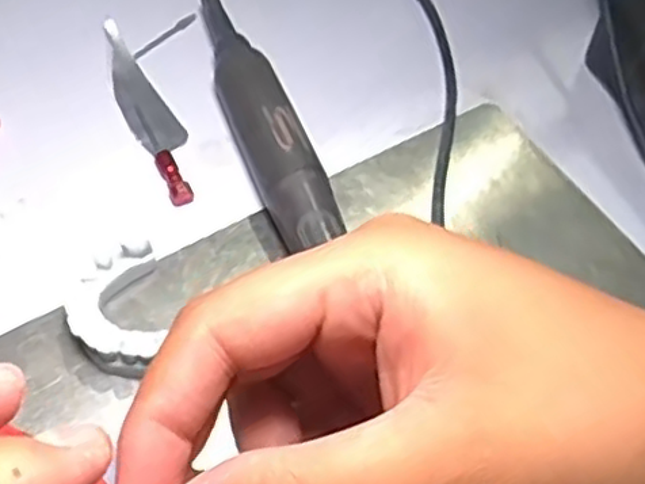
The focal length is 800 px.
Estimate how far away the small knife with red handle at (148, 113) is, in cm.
36.4
